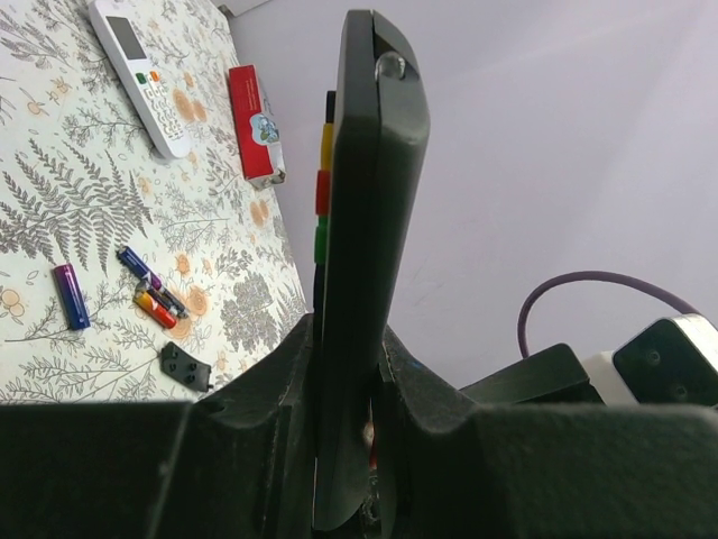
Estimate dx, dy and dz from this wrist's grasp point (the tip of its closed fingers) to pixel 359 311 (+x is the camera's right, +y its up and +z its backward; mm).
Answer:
(3, 11, 72)

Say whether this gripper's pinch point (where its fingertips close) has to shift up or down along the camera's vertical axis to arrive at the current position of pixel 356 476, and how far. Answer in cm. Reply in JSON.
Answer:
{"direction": "down", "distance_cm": 3.1}

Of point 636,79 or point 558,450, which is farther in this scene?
point 636,79

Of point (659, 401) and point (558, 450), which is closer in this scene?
point (558, 450)

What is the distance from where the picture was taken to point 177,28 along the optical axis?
1.806 ft

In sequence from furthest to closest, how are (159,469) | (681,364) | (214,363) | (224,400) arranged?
1. (214,363)
2. (681,364)
3. (224,400)
4. (159,469)

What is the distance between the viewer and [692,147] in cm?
67.2

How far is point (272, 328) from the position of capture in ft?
1.930

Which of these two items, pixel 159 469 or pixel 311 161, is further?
pixel 311 161

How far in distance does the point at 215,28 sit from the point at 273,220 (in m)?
0.311

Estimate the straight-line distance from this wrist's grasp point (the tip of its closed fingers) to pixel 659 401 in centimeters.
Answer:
16.3

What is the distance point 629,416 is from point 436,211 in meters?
0.740

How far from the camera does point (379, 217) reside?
6.3 centimetres

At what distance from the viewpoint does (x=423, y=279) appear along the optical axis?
0.765 m

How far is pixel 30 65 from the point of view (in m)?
0.305

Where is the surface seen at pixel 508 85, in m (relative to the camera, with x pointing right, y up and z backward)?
(0.261, 0.309, -0.719)

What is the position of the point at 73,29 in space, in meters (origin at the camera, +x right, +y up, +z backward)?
(-0.228, 0.201, -0.359)

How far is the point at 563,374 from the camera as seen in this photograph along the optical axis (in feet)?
0.680

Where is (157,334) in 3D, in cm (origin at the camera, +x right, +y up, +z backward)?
(-15.8, -5.0, -36.0)

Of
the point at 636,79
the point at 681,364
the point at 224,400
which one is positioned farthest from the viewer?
the point at 636,79

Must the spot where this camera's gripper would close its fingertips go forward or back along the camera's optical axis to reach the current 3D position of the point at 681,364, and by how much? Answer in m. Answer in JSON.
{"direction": "forward", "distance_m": 0.048}

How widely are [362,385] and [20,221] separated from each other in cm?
27.1

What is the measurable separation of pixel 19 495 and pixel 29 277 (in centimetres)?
28.6

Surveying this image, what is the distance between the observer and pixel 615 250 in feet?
2.307

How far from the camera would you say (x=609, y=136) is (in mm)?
694

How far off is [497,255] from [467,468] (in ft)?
2.450

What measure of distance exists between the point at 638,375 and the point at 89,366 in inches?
12.64
